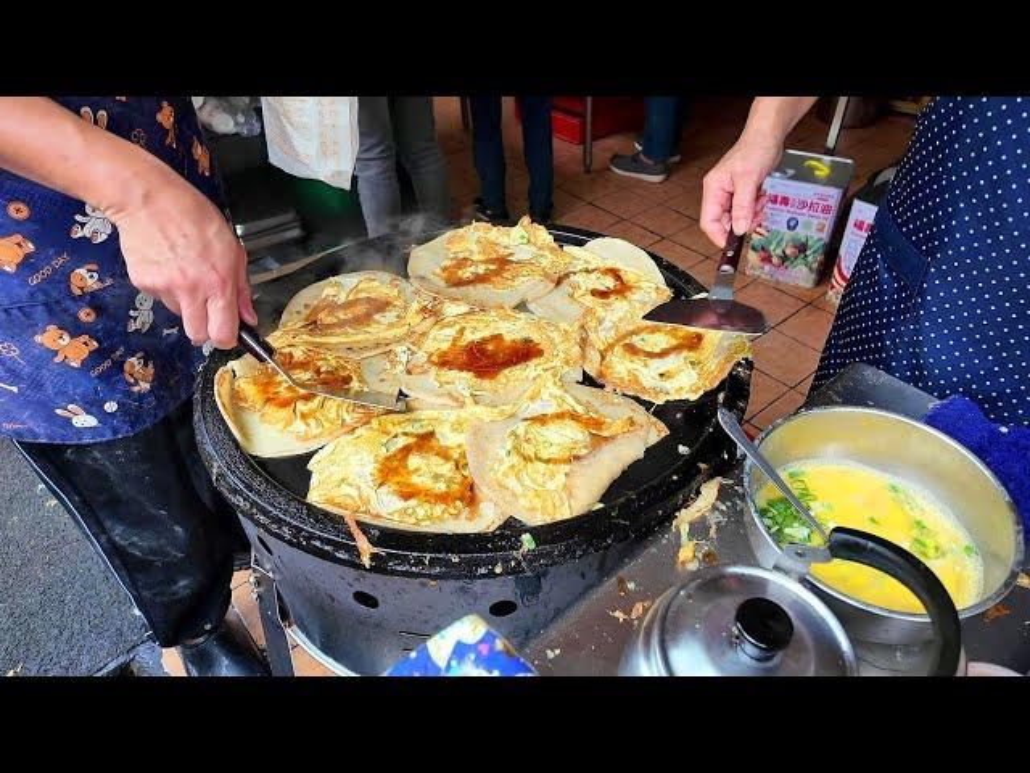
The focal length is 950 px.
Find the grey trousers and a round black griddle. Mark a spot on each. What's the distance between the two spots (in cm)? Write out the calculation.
Grey trousers: pixel (383, 153), depth: about 225.0 cm
Round black griddle: pixel (461, 551), depth: about 96.1 cm
Difference across the image: about 76.6 cm
Depth difference = 225.0 - 96.1 = 128.9 cm
Total distance = sqrt(difference across the image^2 + depth difference^2) = sqrt(76.6^2 + 128.9^2) = 149.9 cm
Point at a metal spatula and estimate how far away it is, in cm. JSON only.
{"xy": [316, 388], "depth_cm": 112.5}
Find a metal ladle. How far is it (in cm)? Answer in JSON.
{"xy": [768, 469], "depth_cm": 87.7}
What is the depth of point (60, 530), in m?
1.81
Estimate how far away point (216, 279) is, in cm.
95.2
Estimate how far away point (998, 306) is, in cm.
106.0
